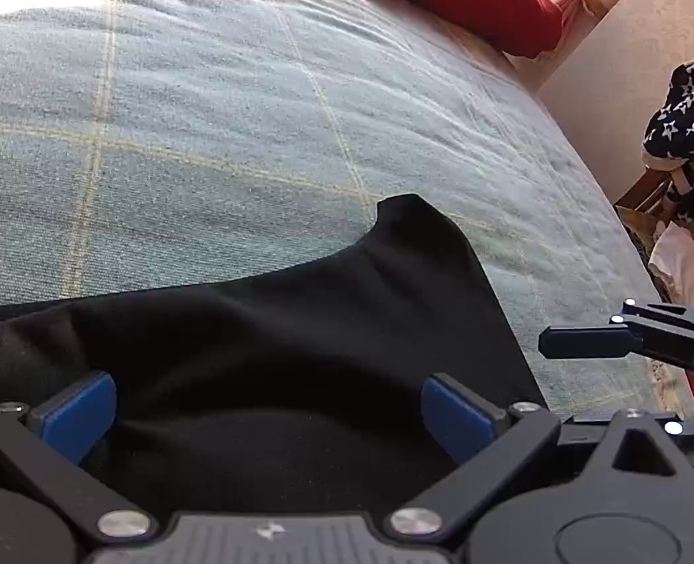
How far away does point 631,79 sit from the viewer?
4.870 ft

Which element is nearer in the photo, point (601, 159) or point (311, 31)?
point (311, 31)

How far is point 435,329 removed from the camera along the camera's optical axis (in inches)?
9.92

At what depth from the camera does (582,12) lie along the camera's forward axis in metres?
1.66

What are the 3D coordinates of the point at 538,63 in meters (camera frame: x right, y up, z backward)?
(0.840, 0.897, -1.855)

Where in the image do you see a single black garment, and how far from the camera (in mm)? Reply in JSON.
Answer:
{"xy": [276, 345], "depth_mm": 172}

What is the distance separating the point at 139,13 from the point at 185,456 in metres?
0.32

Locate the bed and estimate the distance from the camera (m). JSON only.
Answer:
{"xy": [209, 131], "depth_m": 0.263}

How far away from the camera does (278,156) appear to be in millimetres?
281

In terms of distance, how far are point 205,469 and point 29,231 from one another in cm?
11.9

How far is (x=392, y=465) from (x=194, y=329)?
0.305 ft

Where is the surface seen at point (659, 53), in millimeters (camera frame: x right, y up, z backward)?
(1153, 777, -1379)

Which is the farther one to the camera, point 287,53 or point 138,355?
point 287,53

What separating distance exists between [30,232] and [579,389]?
366 mm

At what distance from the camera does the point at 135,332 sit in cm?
14.6

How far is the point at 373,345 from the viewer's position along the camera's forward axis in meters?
0.21

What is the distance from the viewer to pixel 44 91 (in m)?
0.21

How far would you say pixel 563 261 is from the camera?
44.5cm
